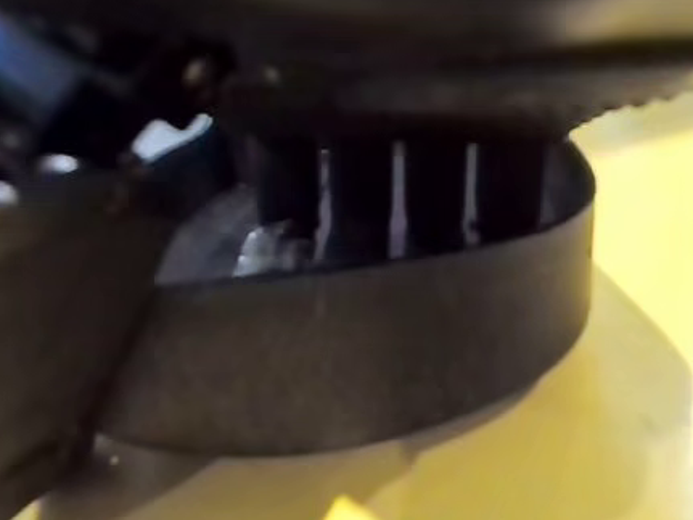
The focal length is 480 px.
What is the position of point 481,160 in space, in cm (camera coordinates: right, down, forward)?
(2.5, -1.8, 8.9)

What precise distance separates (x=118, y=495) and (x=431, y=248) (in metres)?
0.084

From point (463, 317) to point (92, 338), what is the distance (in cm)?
5.6

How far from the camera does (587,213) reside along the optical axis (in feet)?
0.302

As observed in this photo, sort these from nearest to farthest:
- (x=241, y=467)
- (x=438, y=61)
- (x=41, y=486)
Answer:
(x=438, y=61) → (x=41, y=486) → (x=241, y=467)

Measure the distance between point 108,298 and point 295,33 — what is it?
0.132ft

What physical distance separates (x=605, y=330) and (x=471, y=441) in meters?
0.044

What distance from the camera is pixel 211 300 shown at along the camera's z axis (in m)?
0.075

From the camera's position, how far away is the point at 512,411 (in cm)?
10.3

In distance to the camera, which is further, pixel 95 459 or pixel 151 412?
pixel 95 459

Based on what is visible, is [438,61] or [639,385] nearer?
[438,61]

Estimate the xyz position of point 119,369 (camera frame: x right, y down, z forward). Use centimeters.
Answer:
(-3.4, 1.7, 7.7)

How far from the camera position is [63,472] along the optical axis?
0.274 ft

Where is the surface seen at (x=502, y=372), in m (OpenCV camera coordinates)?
(0.030, 0.021, 0.092)

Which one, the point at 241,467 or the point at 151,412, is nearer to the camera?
the point at 151,412

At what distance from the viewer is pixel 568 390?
0.104 meters

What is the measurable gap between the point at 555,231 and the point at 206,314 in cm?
6.0

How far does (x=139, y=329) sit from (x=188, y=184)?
2.61 inches

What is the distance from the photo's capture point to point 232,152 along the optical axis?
0.455 ft

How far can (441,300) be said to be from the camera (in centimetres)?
8.0

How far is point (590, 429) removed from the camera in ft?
0.319

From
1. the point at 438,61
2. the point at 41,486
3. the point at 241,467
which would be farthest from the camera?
the point at 241,467

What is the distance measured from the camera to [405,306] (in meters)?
0.079
